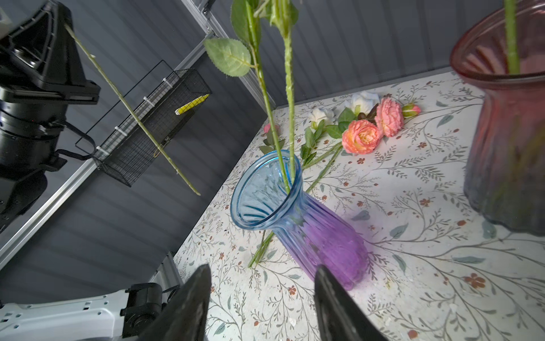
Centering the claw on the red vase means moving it 19.3cm right and 9.7cm up.
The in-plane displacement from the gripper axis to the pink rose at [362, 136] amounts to 21.8cm right and 4.3cm down.
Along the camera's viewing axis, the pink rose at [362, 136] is 40.7cm out.
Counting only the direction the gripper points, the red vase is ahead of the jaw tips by 13.0cm.
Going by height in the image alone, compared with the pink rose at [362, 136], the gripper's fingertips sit lower.
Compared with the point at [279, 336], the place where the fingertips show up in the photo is higher.
